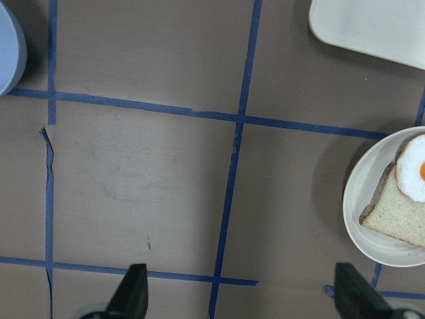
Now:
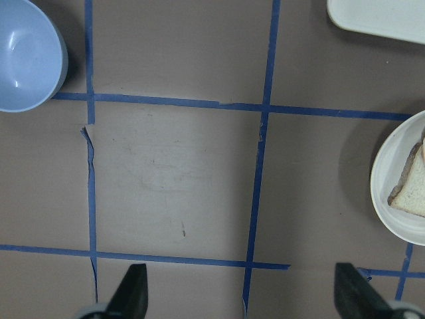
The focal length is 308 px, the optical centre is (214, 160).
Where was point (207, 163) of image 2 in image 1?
[177, 173]
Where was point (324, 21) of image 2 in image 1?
[305, 33]
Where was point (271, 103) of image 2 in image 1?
[246, 114]
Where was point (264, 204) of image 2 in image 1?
[235, 218]
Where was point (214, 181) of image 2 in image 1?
[184, 192]
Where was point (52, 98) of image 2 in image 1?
[8, 93]
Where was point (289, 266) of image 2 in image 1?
[257, 282]
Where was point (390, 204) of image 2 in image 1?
[361, 223]
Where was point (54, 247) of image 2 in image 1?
[5, 256]
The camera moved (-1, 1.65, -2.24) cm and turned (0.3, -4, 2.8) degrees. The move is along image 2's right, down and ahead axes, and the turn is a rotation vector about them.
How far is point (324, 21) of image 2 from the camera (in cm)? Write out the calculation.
Same point in image 1: (305, 33)
Lens distortion: small
With the camera's turn undone = (305, 33) rotated by (-0.3, 4, -2.8) degrees = (322, 27)
Parallax in y = 27 - 21 = 6 px, too small to triangulate
Estimated depth ~ 39.7 cm
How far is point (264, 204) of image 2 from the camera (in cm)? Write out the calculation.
Same point in image 1: (235, 218)
Lens distortion: small
With the camera's turn undone = (235, 218) rotated by (-0.3, 4, -2.8) degrees = (260, 218)
Parallax in y = 218 - 204 = 14 px
Pixels from centre = 218 - 160 = 58 px
Depth = (focal length * move down - pixels from centre * move ahead) / parallax = (308 * 1.65 - 58 * (-2.24)) / 14 = (508.2 - (-129.92)) / 14 = 638.12 / 14 = 45.6 cm
